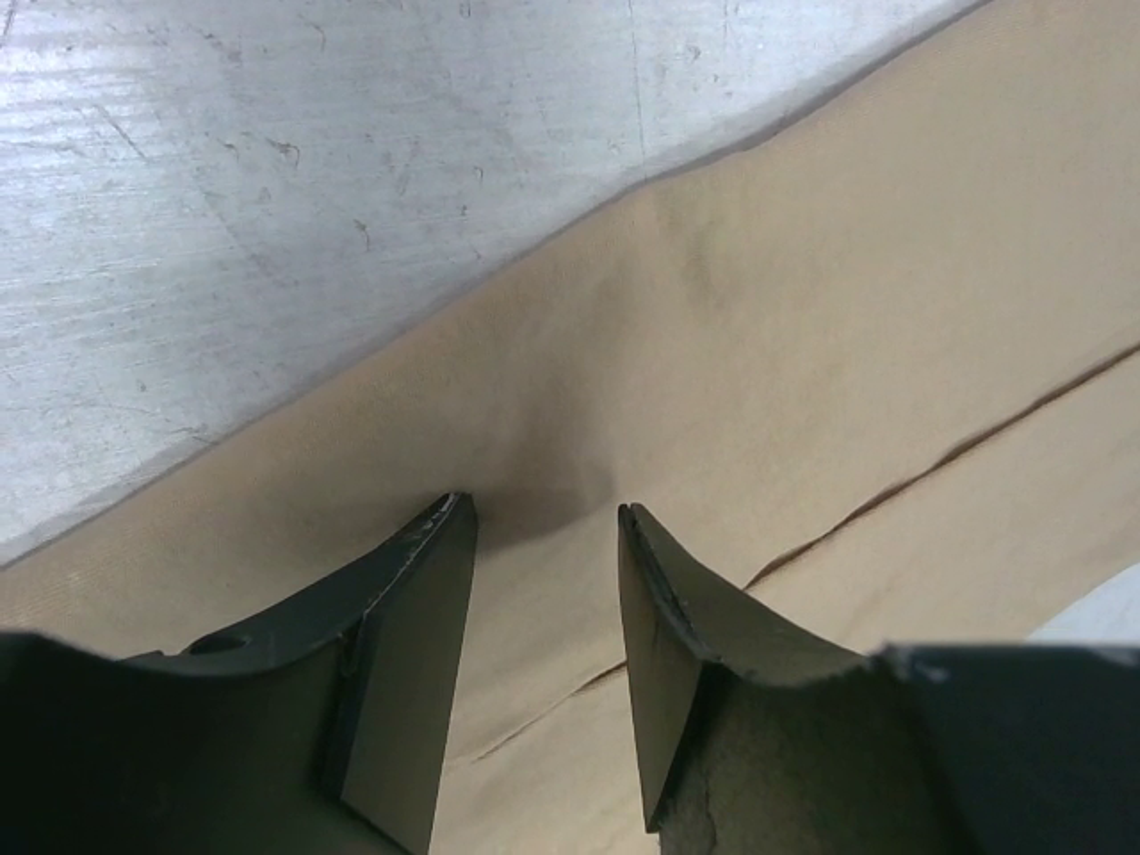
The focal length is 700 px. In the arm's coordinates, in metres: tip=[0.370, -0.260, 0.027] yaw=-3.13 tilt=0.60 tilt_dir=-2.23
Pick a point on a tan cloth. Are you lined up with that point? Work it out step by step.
Tan cloth: pixel (766, 339)
Spot straight below the gripper: (526, 493)
Error right in the image ≈ 0.059 m
Error up in the image ≈ 0.030 m
Image right, in the arm's axes = (cos(yaw), sin(yaw)) = (cos(-3.13), sin(-3.13)) = (-1.000, -0.012)
Image up, in the arm's axes = (-sin(yaw), cos(yaw)) = (0.012, -1.000)
Move = error right × image right + error up × image up = 0.059 × (-1.000, -0.012) + 0.030 × (0.012, -1.000) = (-0.059, -0.031) m
New position = tip + move = (0.370, -0.260) + (-0.059, -0.031) = (0.311, -0.291) m
Length of the move = √((-0.059)² + (-0.031)²) = 0.067 m
Lined up (within 0.02 m)? 0.067 ≥ 0.02, so no
